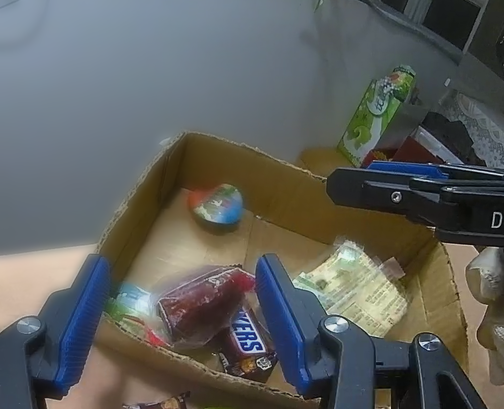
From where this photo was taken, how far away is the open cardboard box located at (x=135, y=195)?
It's about 190mm away.
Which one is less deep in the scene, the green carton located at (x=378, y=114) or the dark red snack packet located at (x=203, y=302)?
The nearer one is the dark red snack packet.
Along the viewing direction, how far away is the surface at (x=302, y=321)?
The surface at (x=302, y=321) sits about 89mm away.
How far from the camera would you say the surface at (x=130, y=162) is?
658mm, roughly.
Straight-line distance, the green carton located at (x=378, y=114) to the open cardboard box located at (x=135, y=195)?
My estimate is 815mm.
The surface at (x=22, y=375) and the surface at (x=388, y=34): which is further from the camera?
That would be the surface at (x=388, y=34).
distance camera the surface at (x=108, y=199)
It's roughly 708mm from the lens.
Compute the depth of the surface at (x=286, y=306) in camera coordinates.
96mm or so.
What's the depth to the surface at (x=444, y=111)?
Somewhere near 1100mm.
